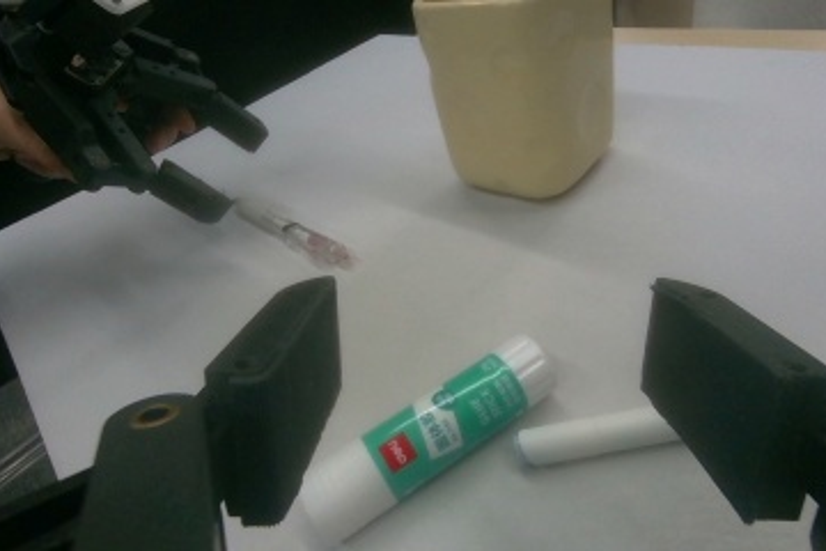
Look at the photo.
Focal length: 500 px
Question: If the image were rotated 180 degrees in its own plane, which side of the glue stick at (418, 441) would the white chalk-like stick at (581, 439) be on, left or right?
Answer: left

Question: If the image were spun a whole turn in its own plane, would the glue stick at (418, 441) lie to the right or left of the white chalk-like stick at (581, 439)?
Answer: left

